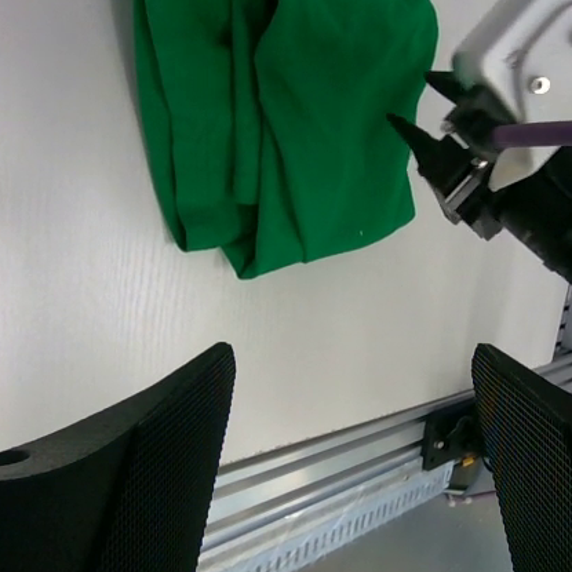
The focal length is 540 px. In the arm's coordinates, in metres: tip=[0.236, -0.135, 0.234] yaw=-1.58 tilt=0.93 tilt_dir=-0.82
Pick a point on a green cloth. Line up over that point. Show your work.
Green cloth: at (274, 59)
Going straight down, the gripper lands at: (74, 239)
Offset right in the image: about 0.107 m
Offset up in the image: about 0.098 m
Image right, in the arm's axes = (cos(yaw), sin(yaw)) = (cos(-1.58), sin(-1.58)) = (-0.009, -1.000)
Image up, in the arm's axes = (-sin(yaw), cos(yaw)) = (1.000, -0.009)
Move = offset right * image right + offset up * image up = 0.107 * (-0.009, -1.000) + 0.098 * (1.000, -0.009) = (0.097, -0.108) m
Goal = tip + move = (0.236, -0.135) + (0.097, -0.108) = (0.333, -0.243) m
Length of the move = sqrt(0.097^2 + (-0.108)^2) = 0.145 m
Lined up before moving (within 0.02 m)? 0.145 >= 0.02, so no
